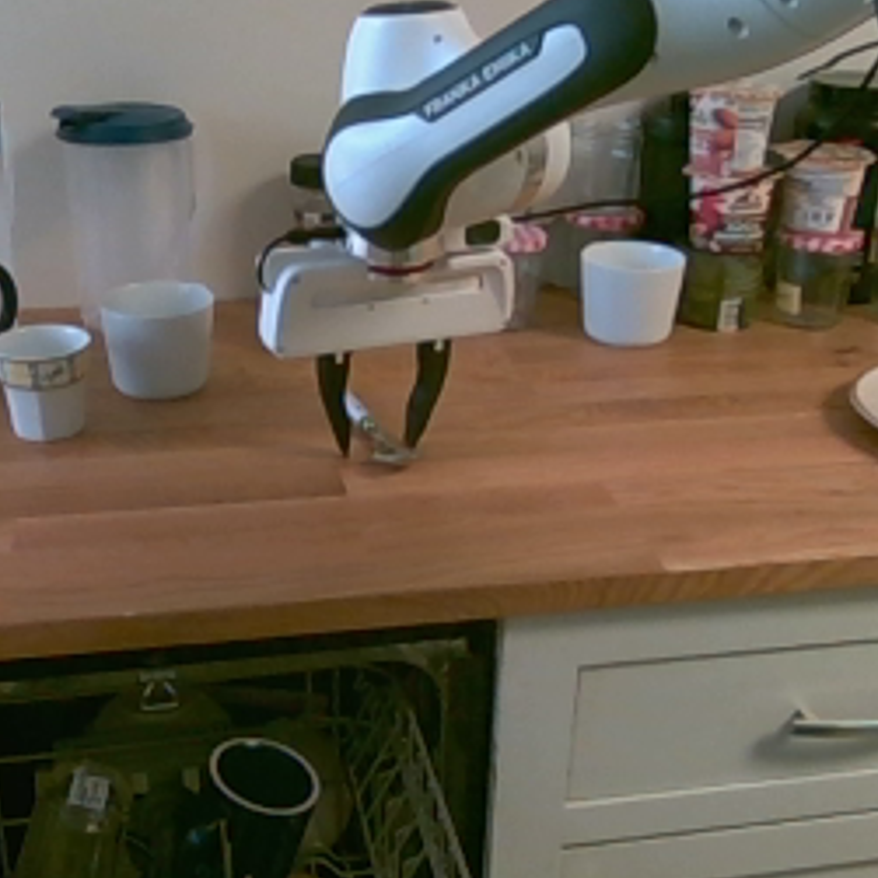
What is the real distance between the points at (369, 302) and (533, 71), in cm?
30.4
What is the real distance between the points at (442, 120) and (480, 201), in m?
0.09
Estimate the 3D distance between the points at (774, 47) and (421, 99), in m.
0.20
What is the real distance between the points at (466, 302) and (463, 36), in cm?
21.5
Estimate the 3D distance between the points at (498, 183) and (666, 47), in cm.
17.5
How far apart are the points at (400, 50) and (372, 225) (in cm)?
14.6
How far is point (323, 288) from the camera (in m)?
1.03
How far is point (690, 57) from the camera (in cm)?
74.4
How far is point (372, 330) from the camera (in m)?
1.06
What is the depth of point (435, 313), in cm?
107.5
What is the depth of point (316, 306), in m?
1.04
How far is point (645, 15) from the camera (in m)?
0.73
